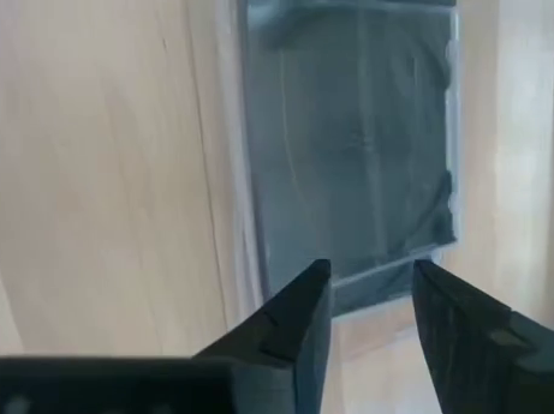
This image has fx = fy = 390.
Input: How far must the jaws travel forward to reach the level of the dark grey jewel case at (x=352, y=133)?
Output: Estimated 11.6 cm.
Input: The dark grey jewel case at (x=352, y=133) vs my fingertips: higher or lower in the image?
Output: In the image, the dark grey jewel case at (x=352, y=133) appears higher than the fingertips.
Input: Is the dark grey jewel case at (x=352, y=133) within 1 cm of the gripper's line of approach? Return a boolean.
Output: false
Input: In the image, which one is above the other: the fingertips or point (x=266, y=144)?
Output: In the image, point (x=266, y=144) is above the fingertips.
